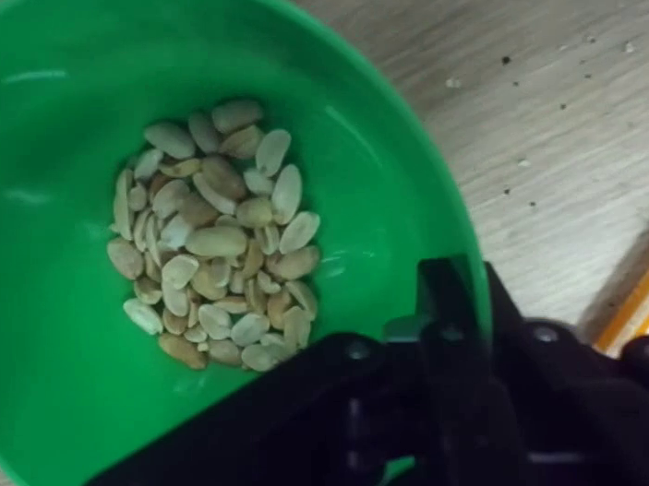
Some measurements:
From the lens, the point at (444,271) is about 15.9 cm away.
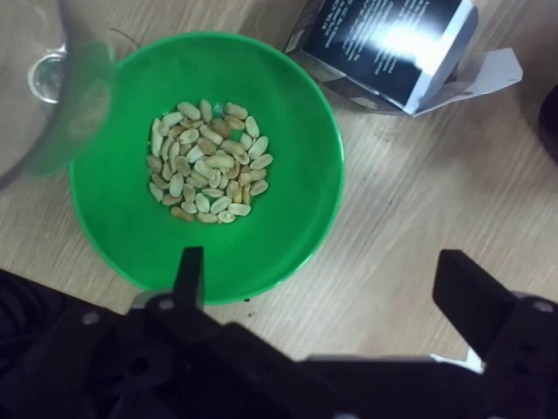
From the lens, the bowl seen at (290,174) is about 29.4 cm away.
